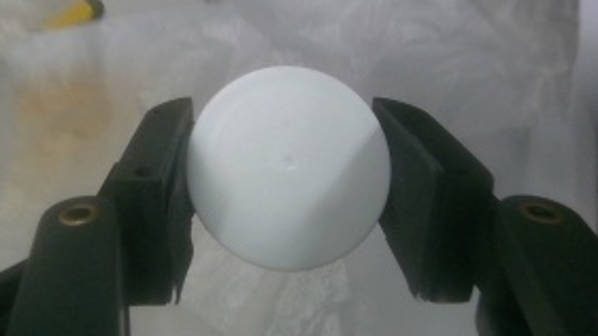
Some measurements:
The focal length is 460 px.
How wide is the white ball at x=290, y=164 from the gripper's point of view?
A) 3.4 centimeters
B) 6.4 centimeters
A
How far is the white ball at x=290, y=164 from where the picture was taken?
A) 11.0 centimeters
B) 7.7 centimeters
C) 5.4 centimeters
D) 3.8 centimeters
B
